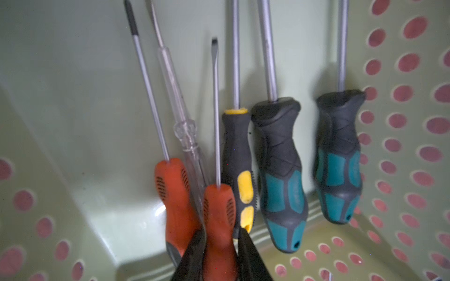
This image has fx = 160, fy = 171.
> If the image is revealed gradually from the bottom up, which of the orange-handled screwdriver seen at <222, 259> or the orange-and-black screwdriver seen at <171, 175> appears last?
the orange-and-black screwdriver
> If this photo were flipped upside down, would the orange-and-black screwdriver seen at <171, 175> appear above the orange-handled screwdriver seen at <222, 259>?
no
